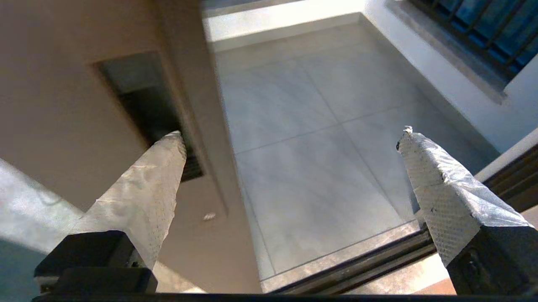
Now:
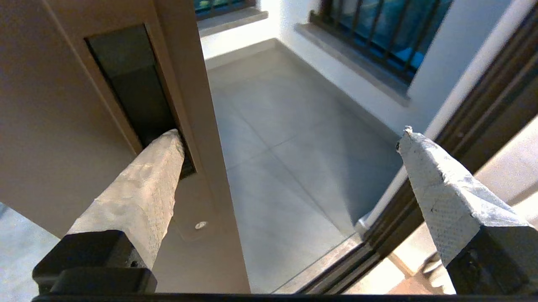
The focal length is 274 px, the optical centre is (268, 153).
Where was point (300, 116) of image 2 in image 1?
[375, 97]
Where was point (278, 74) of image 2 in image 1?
[358, 51]
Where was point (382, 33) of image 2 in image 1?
[488, 21]
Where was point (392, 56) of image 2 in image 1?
[495, 47]
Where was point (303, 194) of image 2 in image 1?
[367, 173]
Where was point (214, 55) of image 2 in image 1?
[295, 23]
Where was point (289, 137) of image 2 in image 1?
[361, 115]
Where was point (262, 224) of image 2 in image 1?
[323, 192]
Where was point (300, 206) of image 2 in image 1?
[363, 184]
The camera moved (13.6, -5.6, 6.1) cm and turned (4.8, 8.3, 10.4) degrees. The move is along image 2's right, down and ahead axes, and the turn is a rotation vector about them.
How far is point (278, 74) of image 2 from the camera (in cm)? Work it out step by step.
Same point in image 1: (358, 51)
Lens distortion: small
With the camera's turn undone = (358, 51) rotated by (-4.8, -8.3, -10.4) degrees = (298, 69)
Disparity in x = 298 − 278 = 20 px
Pixels from centre = 298 − 268 = 30 px
Depth = (focal length × move right − pixels from centre × move ahead) ÷ disparity = (274 × 13.6 − 30 × 6.1) ÷ 20 = (3726.4 − 183) ÷ 20 = 3543.4 ÷ 20 = 177.2 cm
